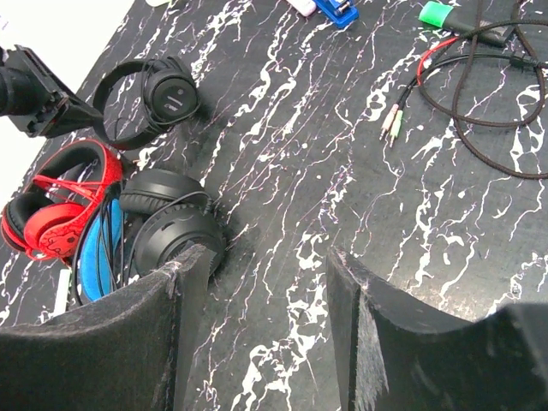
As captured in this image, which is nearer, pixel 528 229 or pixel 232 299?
pixel 528 229

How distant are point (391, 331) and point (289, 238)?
364mm

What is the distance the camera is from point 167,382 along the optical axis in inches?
3.78

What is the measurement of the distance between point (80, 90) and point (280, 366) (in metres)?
0.629

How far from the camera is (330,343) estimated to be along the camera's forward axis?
0.369 metres

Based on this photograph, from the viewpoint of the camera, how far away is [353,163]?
428 millimetres

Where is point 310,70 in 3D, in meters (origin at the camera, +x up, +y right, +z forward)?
(0.182, 0.050, 0.501)

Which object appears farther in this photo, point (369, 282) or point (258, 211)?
point (258, 211)

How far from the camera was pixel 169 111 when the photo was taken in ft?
1.606

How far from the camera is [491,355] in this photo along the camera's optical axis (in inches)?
1.51

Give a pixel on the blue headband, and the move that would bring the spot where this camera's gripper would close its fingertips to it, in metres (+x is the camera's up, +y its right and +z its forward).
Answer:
[164,231], offset (-0.007, -0.107, 0.230)

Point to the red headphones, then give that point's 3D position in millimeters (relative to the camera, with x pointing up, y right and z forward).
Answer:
(57, 210), at (-6, -286, 497)

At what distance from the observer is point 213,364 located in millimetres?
411

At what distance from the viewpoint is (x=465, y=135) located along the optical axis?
384 millimetres

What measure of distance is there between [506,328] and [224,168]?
479mm

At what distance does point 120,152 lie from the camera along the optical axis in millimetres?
598

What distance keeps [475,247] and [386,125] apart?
16.3cm

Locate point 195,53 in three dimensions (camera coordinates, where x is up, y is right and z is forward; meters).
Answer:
(0.248, -0.128, 0.611)
